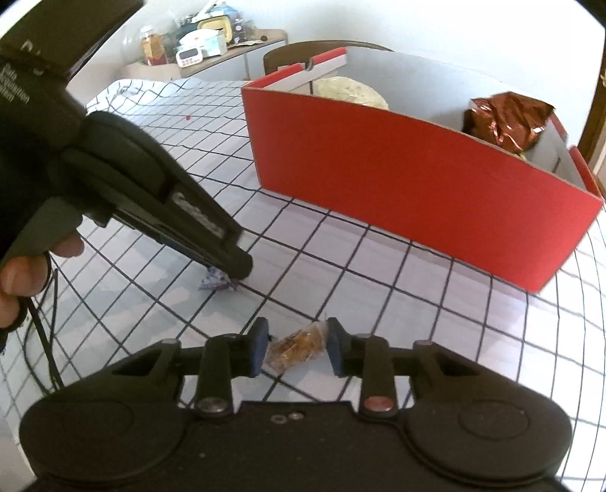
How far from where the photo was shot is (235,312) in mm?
196

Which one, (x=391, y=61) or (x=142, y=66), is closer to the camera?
(x=391, y=61)

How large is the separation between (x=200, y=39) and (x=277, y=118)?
2.673ft

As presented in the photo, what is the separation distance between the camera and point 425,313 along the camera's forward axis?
182mm

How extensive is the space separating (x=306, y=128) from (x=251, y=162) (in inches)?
5.11

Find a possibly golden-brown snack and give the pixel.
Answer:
(297, 346)

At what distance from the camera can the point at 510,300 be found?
17.8cm

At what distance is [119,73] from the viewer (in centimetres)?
64.0

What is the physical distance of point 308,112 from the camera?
0.188 m

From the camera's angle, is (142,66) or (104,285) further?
(142,66)

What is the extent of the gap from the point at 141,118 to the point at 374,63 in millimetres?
479

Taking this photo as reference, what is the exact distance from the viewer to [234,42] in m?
0.856

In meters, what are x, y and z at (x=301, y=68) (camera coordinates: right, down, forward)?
(0.004, -0.190, 0.237)

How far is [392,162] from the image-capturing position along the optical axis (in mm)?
184

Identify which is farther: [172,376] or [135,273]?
[135,273]

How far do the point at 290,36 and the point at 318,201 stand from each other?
3.653 feet

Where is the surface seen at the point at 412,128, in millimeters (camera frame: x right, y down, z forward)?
(72, -81, 154)

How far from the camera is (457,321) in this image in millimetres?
175
